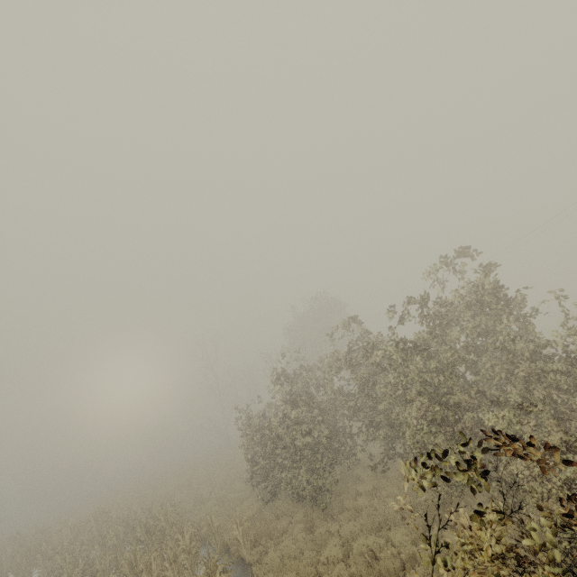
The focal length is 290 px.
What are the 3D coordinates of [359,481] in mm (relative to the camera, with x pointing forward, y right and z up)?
(13781, 3381, -9238)

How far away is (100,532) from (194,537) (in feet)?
32.2

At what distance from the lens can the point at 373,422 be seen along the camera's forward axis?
12.8 metres

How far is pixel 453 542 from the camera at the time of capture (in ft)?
24.6

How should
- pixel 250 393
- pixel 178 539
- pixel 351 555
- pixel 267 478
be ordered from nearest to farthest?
1. pixel 351 555
2. pixel 178 539
3. pixel 267 478
4. pixel 250 393

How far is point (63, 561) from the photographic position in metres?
14.8

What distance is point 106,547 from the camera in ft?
48.0

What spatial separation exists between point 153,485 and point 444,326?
32373 mm

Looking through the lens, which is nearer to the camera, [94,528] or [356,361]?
[356,361]

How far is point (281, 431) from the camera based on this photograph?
1357cm

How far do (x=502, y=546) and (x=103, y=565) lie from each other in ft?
61.3

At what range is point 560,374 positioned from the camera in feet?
24.2

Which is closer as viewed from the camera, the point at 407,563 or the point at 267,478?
the point at 407,563

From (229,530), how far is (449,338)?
13.0m

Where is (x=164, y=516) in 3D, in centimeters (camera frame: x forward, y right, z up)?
(1473, -633, -1163)

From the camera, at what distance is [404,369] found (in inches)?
380

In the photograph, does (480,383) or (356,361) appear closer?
(480,383)

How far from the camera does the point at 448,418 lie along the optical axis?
29.1 ft

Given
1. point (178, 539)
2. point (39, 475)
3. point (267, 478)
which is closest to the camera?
point (178, 539)

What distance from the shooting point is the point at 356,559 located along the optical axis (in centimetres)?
820
